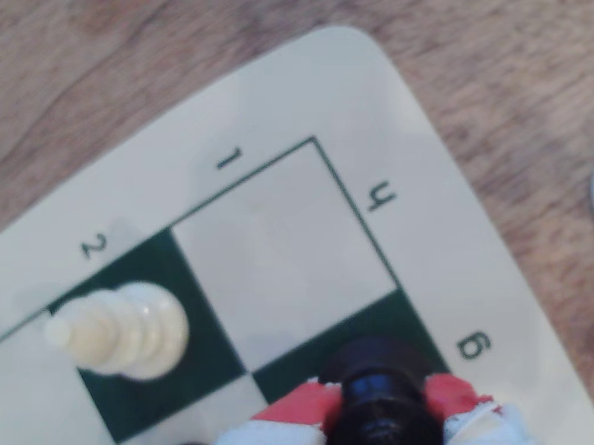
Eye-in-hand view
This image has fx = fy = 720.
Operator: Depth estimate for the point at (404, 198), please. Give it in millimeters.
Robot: About 153 millimeters
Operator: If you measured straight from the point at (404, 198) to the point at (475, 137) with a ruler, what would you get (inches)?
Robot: About 0.8 inches
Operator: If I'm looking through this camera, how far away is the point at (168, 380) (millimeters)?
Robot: About 156 millimeters
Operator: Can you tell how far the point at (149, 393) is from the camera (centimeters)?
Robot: About 15.7 centimeters
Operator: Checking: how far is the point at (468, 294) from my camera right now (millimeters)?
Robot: About 148 millimeters
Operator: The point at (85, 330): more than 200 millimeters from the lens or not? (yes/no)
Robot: No
